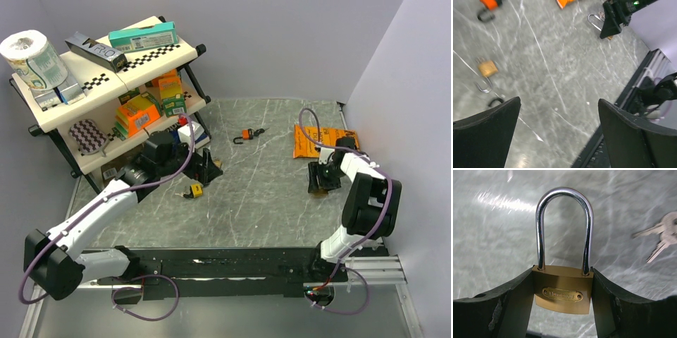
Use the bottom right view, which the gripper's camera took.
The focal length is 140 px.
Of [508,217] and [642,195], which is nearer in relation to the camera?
[642,195]

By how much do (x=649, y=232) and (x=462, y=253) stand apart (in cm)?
23.6

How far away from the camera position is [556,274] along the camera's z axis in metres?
0.12

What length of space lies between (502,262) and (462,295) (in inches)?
5.37

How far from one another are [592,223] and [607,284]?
4.4 cm

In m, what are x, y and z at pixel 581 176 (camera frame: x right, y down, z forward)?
(0.012, -0.066, 0.118)

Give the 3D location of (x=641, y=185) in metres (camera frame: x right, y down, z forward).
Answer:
(0.062, -0.057, 0.114)

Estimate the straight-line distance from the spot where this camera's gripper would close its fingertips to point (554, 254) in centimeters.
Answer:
2.7

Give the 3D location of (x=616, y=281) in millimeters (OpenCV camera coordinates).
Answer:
(62, 36, 175)

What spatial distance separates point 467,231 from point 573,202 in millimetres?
137

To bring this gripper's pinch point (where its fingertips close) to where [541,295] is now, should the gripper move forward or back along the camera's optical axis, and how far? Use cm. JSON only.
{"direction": "back", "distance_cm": 2.1}

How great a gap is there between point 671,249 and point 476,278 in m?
0.27

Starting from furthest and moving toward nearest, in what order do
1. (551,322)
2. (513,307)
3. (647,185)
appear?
1. (551,322)
2. (647,185)
3. (513,307)

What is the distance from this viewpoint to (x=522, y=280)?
3.98 inches

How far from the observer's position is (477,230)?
0.17 metres

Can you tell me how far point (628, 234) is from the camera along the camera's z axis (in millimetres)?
139

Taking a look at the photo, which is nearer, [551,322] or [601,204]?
[601,204]

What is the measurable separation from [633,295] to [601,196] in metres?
0.09

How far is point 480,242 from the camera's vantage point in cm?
17.5

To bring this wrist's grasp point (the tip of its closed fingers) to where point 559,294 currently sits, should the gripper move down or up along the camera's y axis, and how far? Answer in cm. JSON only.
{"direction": "down", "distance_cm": 1.8}

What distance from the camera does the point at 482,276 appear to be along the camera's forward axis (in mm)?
211

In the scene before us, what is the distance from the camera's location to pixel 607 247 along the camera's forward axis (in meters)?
0.15

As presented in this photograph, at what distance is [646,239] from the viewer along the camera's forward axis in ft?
0.46

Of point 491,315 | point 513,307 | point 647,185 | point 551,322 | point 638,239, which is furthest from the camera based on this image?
point 551,322

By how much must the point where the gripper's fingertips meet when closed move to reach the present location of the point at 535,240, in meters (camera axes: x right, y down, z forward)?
(-0.032, -0.034, 0.011)

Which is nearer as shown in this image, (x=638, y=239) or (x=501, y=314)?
(x=501, y=314)

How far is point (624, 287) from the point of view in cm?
17.9
